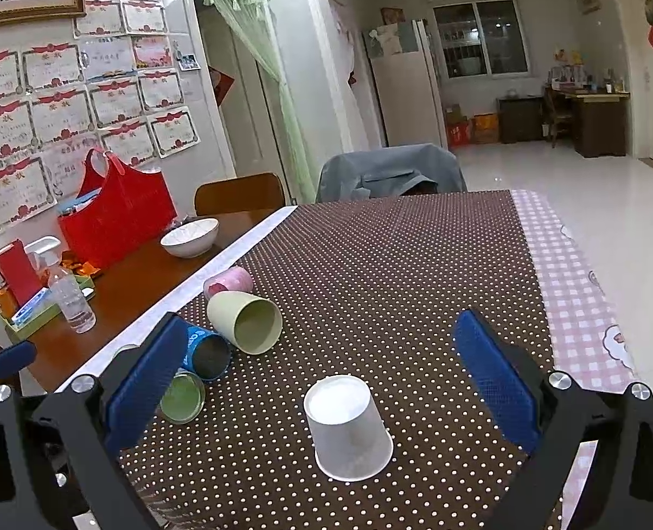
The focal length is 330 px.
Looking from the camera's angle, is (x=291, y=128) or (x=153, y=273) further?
(x=291, y=128)

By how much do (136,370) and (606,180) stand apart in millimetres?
3375

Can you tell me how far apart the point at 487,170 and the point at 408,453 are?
11.172ft

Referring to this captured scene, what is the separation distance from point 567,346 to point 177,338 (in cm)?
39.5

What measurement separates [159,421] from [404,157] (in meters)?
1.021

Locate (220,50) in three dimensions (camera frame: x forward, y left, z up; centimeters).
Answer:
(212.0, 83.3, 164.1)

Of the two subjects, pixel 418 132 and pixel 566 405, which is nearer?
pixel 566 405

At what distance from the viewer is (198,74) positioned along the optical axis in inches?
58.01

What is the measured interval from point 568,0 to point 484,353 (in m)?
5.553

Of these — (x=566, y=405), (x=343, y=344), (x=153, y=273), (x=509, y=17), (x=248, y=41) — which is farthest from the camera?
(x=509, y=17)

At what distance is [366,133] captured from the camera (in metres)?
3.040

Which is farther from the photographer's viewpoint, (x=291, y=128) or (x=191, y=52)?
(x=291, y=128)

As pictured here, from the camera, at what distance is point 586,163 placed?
2605mm

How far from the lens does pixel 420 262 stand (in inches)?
22.24

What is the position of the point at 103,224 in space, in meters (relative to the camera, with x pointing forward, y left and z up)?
(0.879, 0.699, 0.106)

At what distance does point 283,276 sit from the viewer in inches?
24.97

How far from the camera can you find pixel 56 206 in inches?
34.26

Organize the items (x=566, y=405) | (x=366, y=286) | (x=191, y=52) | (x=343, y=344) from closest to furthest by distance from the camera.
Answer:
(x=566, y=405), (x=343, y=344), (x=366, y=286), (x=191, y=52)

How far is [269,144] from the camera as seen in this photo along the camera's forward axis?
2.502 m

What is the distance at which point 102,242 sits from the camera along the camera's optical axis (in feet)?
2.899

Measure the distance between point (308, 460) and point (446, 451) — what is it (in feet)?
0.418

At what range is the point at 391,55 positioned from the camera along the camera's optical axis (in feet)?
10.595

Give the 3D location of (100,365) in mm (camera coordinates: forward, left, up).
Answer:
(460, 380, -186)
